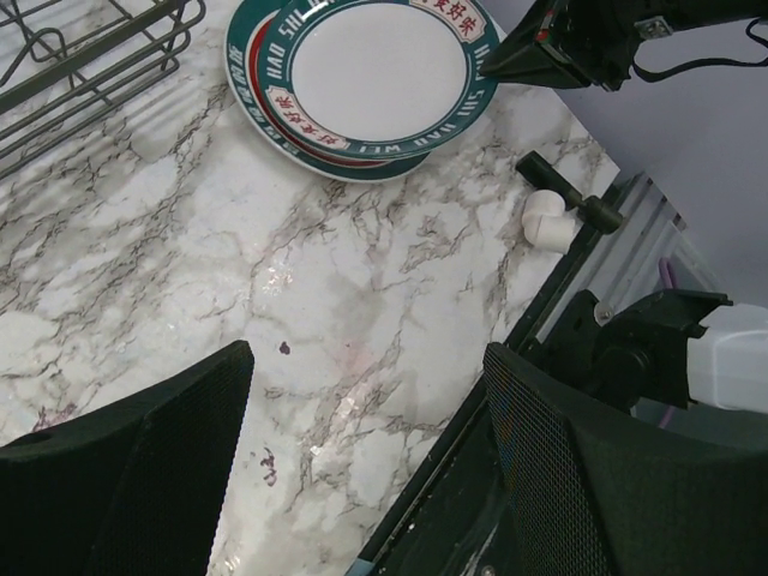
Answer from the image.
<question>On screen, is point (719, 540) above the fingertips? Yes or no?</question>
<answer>no</answer>
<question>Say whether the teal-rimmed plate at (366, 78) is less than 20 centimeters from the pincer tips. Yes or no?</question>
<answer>no</answer>
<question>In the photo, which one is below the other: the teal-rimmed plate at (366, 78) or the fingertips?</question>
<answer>the fingertips</answer>
